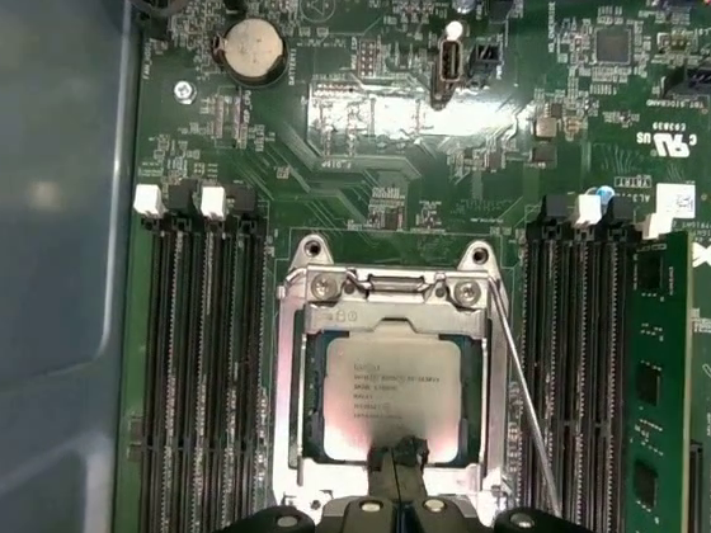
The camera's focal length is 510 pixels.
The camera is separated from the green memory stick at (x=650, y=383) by 14.8 cm.
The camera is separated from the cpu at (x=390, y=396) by 16.1 cm.
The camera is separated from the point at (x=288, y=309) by 16.7 cm.
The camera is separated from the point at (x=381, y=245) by 17.0 cm.
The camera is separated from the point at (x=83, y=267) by 15.0 cm.
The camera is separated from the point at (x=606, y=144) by 17.0 cm.
